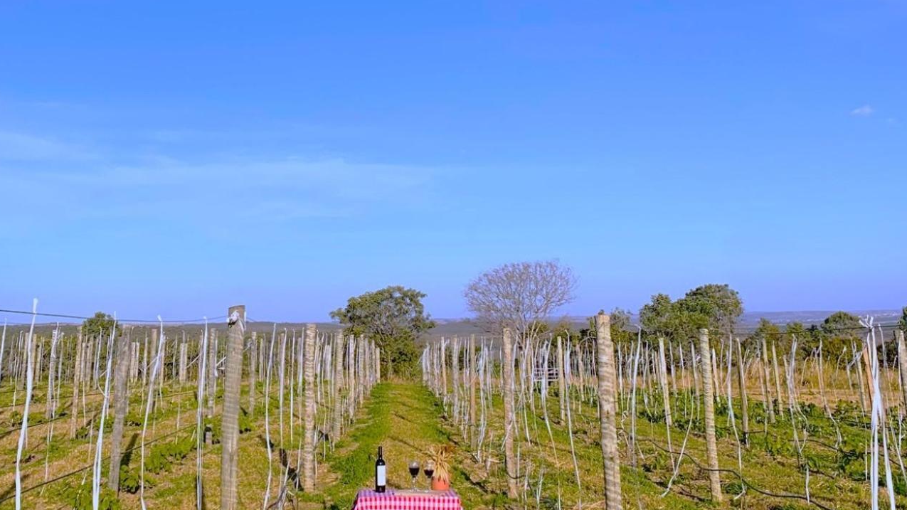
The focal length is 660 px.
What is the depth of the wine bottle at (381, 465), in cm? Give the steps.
Endpoints: (380, 445), (380, 492)
Real size ≈ 39.0 cm
Apparent size = 492 - 445 = 47 px
Depth = focal length * real size / apparent size = 660 * 39.0 / 47 = 547.7 cm
